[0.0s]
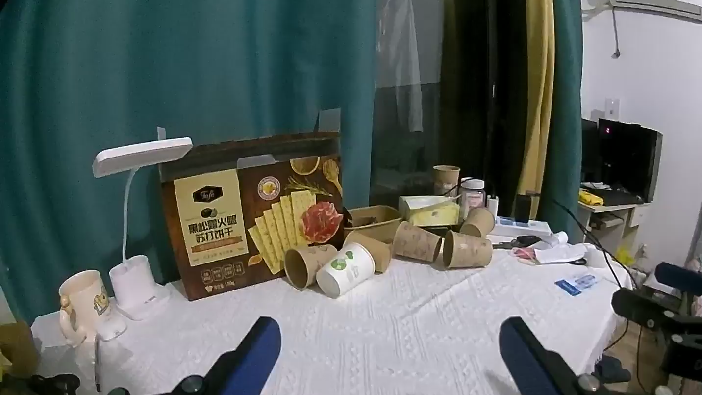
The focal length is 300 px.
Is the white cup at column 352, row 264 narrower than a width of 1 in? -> No
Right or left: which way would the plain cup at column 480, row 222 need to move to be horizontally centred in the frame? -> Left
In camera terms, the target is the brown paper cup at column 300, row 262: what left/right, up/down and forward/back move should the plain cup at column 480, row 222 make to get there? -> Left by 14.5 in; down by 3.1 in; back by 6.2 in
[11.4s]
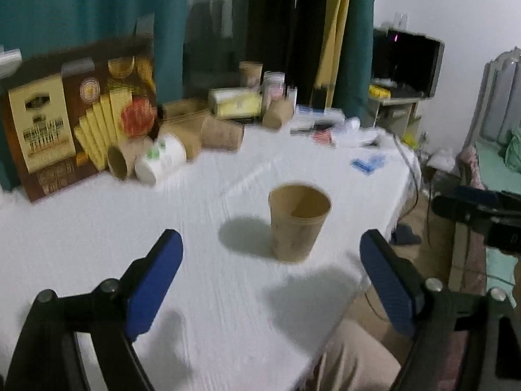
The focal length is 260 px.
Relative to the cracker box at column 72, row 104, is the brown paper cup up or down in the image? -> Down
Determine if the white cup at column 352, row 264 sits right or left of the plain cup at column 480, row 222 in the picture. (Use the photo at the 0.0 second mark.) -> Left
